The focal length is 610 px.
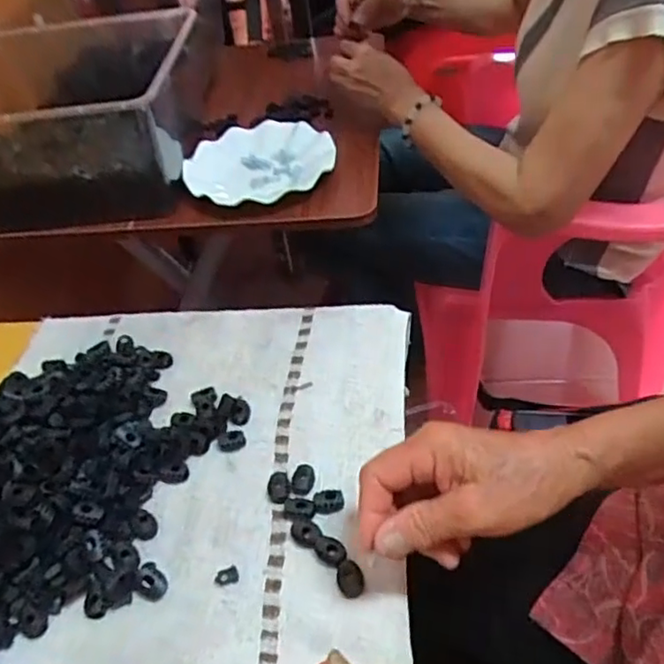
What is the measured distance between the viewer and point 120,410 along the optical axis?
1.655 ft

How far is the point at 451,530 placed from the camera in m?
0.331

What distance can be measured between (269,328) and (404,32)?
78.1 centimetres

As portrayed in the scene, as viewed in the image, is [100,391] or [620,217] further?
[620,217]

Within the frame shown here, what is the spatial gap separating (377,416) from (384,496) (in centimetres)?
14.5

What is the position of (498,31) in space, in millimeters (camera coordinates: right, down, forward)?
(254, -459, 926)

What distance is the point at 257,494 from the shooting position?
0.461 meters

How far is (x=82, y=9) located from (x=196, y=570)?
1058mm

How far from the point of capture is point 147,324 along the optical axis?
60.9 centimetres

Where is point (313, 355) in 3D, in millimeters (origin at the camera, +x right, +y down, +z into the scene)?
(-16, 21, 547)

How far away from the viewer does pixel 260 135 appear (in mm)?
784

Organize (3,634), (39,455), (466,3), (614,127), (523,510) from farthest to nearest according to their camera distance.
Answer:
(466,3) → (614,127) → (39,455) → (3,634) → (523,510)

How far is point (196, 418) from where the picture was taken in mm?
507

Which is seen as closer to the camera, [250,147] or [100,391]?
[100,391]

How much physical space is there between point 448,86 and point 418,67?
0.106 metres

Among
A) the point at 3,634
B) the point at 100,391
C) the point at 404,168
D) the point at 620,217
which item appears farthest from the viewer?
the point at 404,168

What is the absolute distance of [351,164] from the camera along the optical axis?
744 mm

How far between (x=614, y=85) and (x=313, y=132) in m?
0.350

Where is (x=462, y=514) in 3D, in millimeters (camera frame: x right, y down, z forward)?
(71, 99, 329)

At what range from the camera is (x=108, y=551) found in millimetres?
423

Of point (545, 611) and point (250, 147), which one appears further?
point (250, 147)

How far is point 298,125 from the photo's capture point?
2.529 feet

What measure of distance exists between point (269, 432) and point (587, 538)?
255 mm
